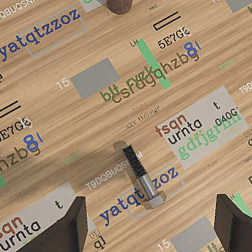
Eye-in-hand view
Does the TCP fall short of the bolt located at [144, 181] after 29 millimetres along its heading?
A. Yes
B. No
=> A
